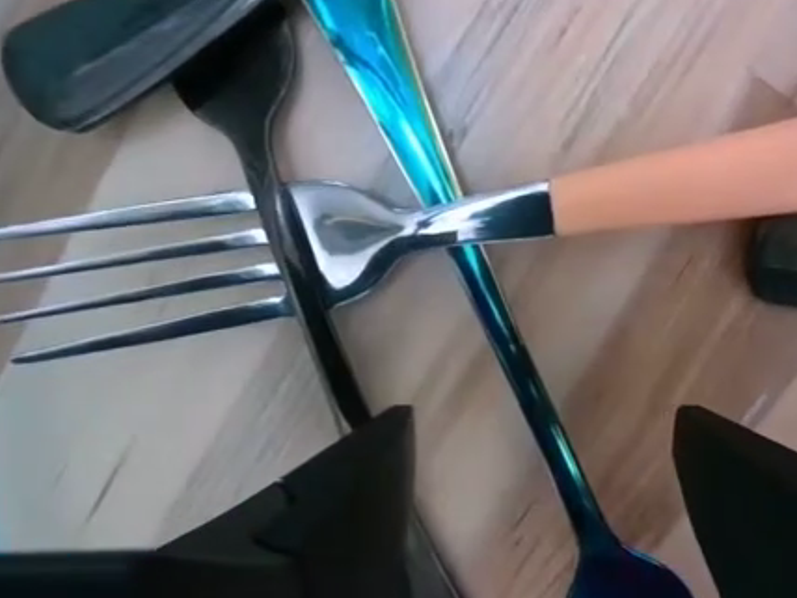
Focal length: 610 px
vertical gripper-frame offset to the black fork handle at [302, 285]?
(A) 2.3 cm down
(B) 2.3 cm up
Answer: B
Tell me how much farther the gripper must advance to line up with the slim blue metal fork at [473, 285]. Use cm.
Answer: 1.4 cm
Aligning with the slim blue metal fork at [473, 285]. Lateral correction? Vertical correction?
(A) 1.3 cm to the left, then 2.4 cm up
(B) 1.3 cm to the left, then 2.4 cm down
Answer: A
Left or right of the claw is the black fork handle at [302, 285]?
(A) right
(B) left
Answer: B
